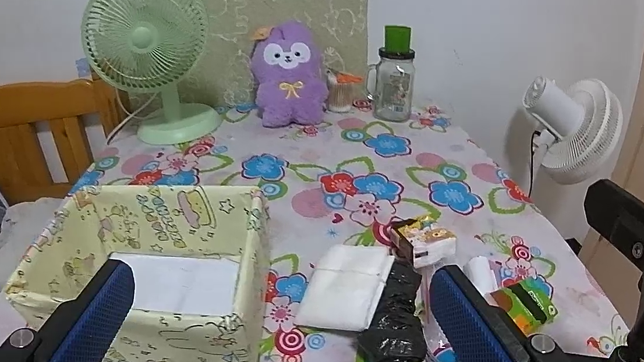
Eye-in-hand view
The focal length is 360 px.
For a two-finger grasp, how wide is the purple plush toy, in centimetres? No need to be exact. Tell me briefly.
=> Looks like 13 cm.
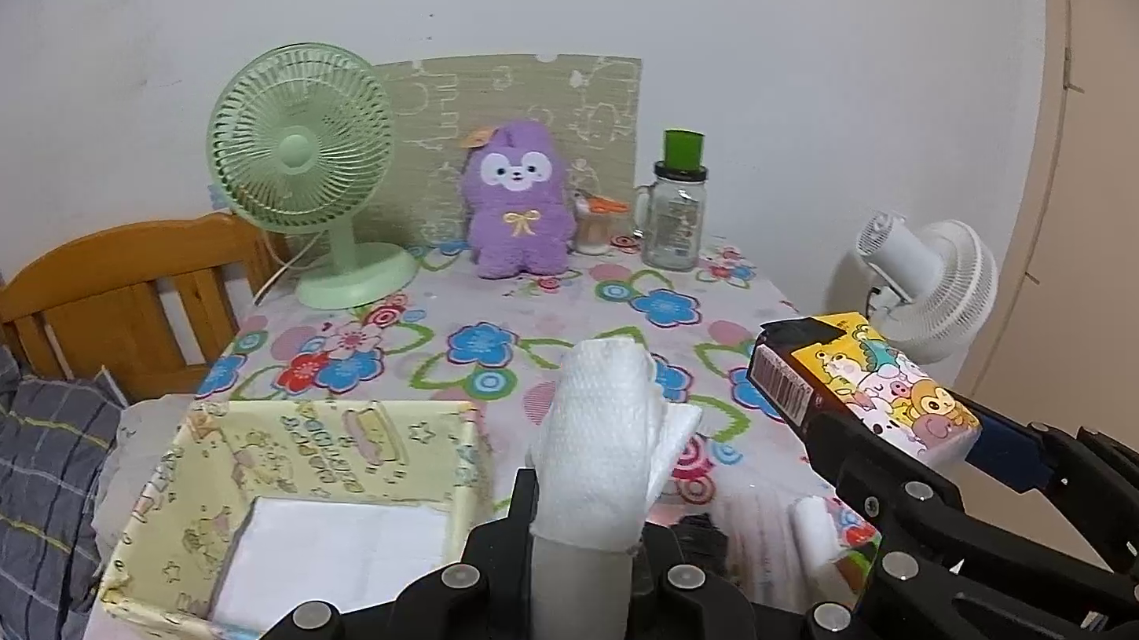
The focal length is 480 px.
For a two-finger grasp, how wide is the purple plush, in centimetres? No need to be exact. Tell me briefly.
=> Looks like 13 cm.
